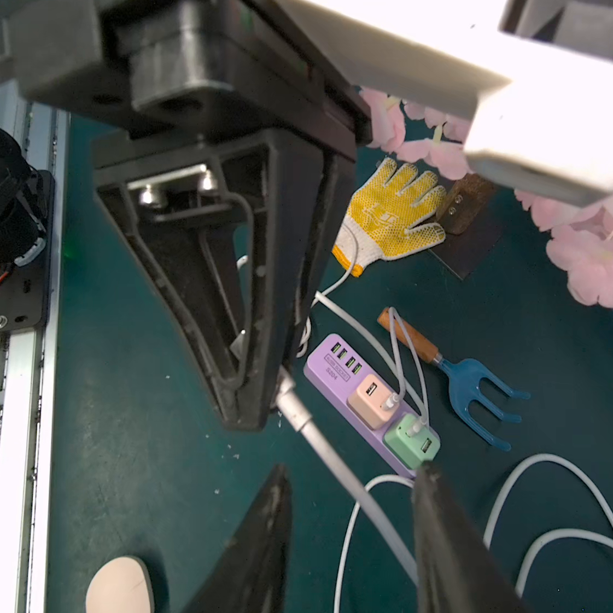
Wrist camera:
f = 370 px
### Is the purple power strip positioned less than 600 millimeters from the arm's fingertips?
Yes.

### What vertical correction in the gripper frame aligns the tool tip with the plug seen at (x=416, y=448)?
195 millimeters down.

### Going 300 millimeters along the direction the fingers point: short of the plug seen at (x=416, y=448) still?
No.

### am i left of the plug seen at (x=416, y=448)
Yes.

